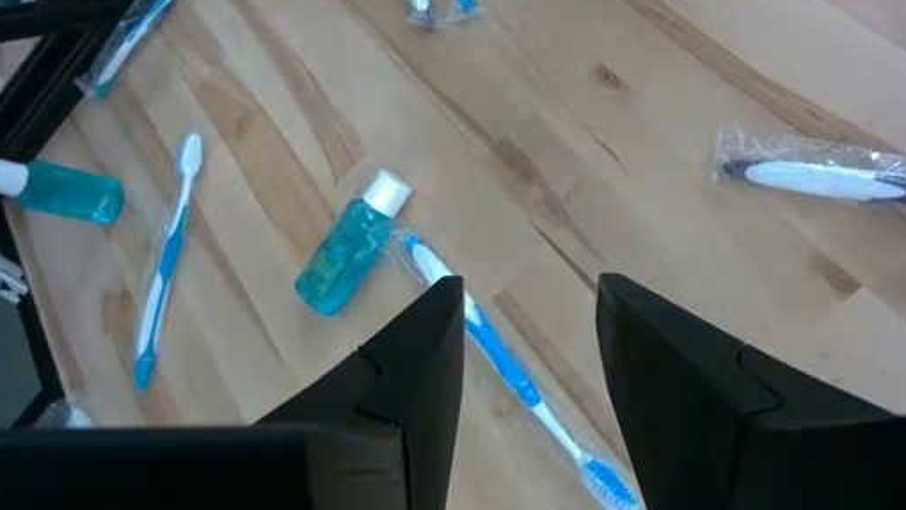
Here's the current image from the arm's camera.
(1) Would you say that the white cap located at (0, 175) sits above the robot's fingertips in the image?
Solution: Yes
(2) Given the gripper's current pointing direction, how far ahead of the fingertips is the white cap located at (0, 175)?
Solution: 0.278 meters
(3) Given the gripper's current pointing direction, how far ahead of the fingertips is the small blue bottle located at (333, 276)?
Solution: 0.206 meters
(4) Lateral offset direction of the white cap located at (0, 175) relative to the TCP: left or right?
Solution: Left
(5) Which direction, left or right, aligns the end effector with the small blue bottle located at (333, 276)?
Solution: Left
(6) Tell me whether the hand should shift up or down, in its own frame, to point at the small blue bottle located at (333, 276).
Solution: Down
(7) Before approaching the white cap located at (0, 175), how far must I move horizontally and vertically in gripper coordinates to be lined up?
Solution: 0.342 meters to the left; 0.061 meters down
